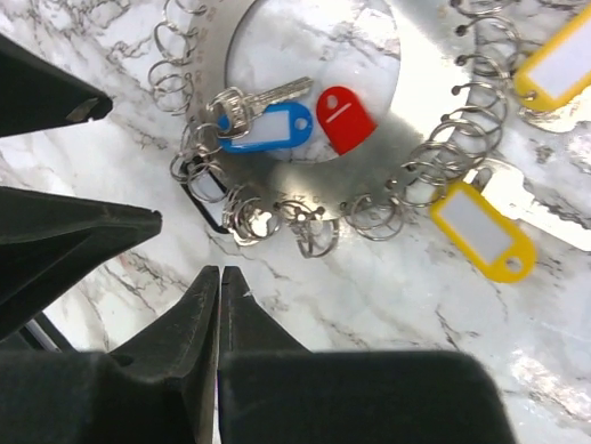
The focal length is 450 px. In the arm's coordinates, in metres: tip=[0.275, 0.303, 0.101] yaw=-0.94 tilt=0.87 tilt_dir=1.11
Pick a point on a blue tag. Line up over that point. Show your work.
Blue tag: at (300, 116)
Going straight down, the gripper lands at: (309, 236)
Gap right in the image ~ -0.004 m
Gap up in the image ~ 0.059 m
Image right, in the arm's axes = (cos(yaw), sin(yaw)) = (cos(-0.94), sin(-0.94)) = (0.590, -0.808)
Image up, in the arm's axes = (-sin(yaw), cos(yaw)) = (0.808, 0.590)
Move = gap right * image right + gap up * image up = -0.004 * (0.590, -0.808) + 0.059 * (0.808, 0.590) = (0.045, 0.038) m
Target = tip + move = (0.275, 0.303) + (0.045, 0.038) = (0.320, 0.341) m
Length of the move = sqrt(0.045**2 + 0.038**2) = 0.059 m
Lined up already (within 0.02 m)? 0.059 >= 0.02, so no
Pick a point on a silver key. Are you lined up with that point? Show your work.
Silver key: at (506, 192)
Going straight down, the gripper lands at: (309, 236)
Gap right in the image ~ 0.083 m
Gap up in the image ~ 0.024 m
Image right, in the arm's axes = (cos(yaw), sin(yaw)) = (cos(-0.94), sin(-0.94)) = (0.590, -0.808)
Image up, in the arm's axes = (-sin(yaw), cos(yaw)) = (0.808, 0.590)
Move = gap right * image right + gap up * image up = 0.083 * (0.590, -0.808) + 0.024 * (0.808, 0.590) = (0.068, -0.053) m
Target = tip + move = (0.275, 0.303) + (0.068, -0.053) = (0.343, 0.250) m
Length of the move = sqrt(0.068**2 + (-0.053)**2) = 0.086 m
Lined up (within 0.02 m)? 0.086 >= 0.02, so no
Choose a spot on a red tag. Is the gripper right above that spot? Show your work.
Red tag: at (343, 118)
Going straight down, the gripper lands at: (309, 236)
Gap right in the image ~ 0.018 m
Gap up in the image ~ 0.056 m
Image right, in the arm's axes = (cos(yaw), sin(yaw)) = (cos(-0.94), sin(-0.94)) = (0.590, -0.808)
Image up, in the arm's axes = (-sin(yaw), cos(yaw)) = (0.808, 0.590)
Move = gap right * image right + gap up * image up = 0.018 * (0.590, -0.808) + 0.056 * (0.808, 0.590) = (0.056, 0.018) m
Target = tip + move = (0.275, 0.303) + (0.056, 0.018) = (0.331, 0.321) m
Length of the move = sqrt(0.056**2 + 0.018**2) = 0.059 m
Lined up (within 0.02 m)? 0.059 >= 0.02, so no
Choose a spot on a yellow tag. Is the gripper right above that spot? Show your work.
Yellow tag: at (495, 245)
Going straight down, the gripper lands at: (309, 236)
Gap right in the image ~ 0.080 m
Gap up in the image ~ 0.005 m (measured parallel to the ground, though from here the point appears below the landing spot)
Image right, in the arm's axes = (cos(yaw), sin(yaw)) = (cos(-0.94), sin(-0.94)) = (0.590, -0.808)
Image up, in the arm's axes = (-sin(yaw), cos(yaw)) = (0.808, 0.590)
Move = gap right * image right + gap up * image up = 0.080 * (0.590, -0.808) + 0.005 * (0.808, 0.590) = (0.051, -0.062) m
Target = tip + move = (0.275, 0.303) + (0.051, -0.062) = (0.326, 0.241) m
Length of the move = sqrt(0.051**2 + (-0.062)**2) = 0.080 m
Lined up (within 0.02 m)? 0.080 >= 0.02, so no
